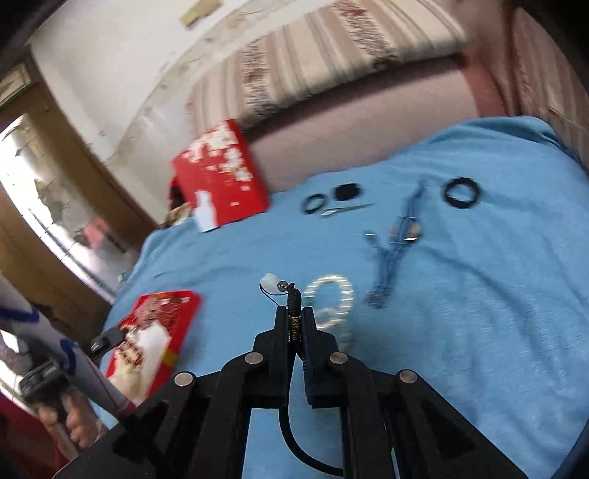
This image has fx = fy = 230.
distance camera the point at column 357, row 213
(Unit: mm) Roughly is fine. -> 338 millimeters
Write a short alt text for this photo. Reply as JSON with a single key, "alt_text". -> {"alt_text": "Gripper view of small accessories and red patterned items scattered on a blue cloth"}
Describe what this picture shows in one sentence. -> A dark gripper reaches over a blue sheet where small accessories and red patterned items are laid out, with a striped pillow at the back.
Depth reading at the red box lid at column 221, row 173, in mm? Roughly is fine. -> 498 millimeters
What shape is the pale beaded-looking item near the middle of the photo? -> A ring or loop
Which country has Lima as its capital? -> Peru
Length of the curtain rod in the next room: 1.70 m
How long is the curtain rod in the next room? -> 1.70 m
